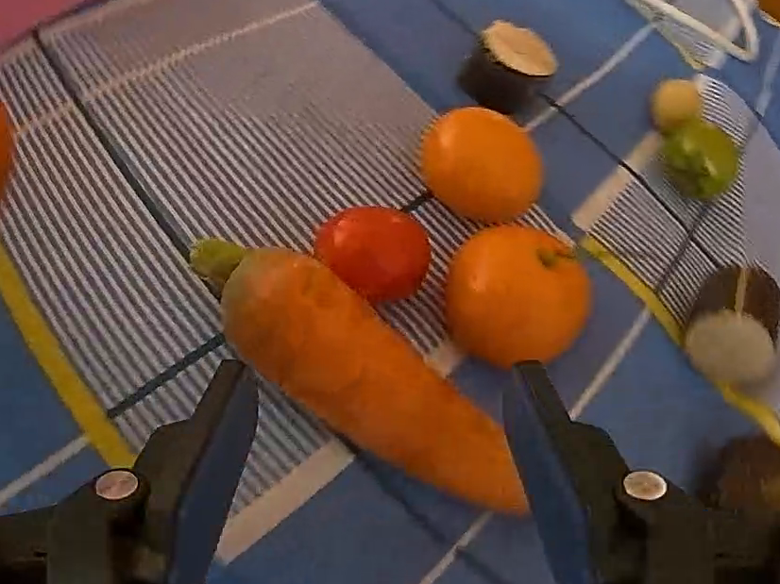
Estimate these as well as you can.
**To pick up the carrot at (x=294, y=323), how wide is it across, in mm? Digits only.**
25

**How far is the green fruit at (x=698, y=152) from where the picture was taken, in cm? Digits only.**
20.6

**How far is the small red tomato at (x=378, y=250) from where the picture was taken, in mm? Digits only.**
144

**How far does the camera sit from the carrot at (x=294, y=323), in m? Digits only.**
0.121

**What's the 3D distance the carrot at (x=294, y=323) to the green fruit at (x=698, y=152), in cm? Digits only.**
17.5

